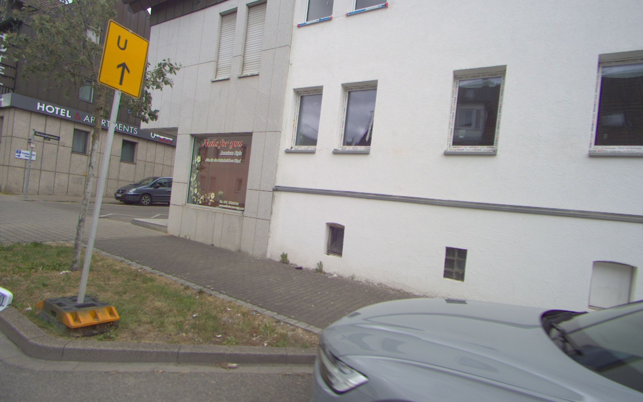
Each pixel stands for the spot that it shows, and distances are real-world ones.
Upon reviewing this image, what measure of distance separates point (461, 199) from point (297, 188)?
10.9 ft

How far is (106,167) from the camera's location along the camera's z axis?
66.1ft

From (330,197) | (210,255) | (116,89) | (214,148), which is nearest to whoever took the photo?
(116,89)

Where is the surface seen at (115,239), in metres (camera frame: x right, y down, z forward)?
(-5.13, 0.69, 8.15)

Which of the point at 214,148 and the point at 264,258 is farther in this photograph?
the point at 214,148

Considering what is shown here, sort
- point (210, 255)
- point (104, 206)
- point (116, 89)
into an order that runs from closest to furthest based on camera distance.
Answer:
1. point (116, 89)
2. point (210, 255)
3. point (104, 206)

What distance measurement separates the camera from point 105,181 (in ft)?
66.0

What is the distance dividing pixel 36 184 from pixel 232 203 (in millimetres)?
15479

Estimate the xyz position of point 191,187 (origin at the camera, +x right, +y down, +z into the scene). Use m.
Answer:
(-3.70, -0.61, 9.30)

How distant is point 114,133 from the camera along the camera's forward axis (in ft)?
66.6

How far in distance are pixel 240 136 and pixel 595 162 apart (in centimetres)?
703

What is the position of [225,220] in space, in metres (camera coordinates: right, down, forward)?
(-2.41, 0.26, 8.22)

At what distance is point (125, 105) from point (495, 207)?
599cm

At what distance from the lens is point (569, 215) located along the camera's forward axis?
4.66m

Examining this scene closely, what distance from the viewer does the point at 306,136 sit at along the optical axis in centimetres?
810

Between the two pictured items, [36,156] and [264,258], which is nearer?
[264,258]

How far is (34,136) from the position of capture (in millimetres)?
15750

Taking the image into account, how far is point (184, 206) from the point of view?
30.3ft

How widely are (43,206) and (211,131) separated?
9.96 metres

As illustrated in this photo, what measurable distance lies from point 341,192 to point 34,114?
61.9ft

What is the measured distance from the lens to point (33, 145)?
15890 millimetres

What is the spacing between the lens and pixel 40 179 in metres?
17.0

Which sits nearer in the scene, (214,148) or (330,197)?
(330,197)
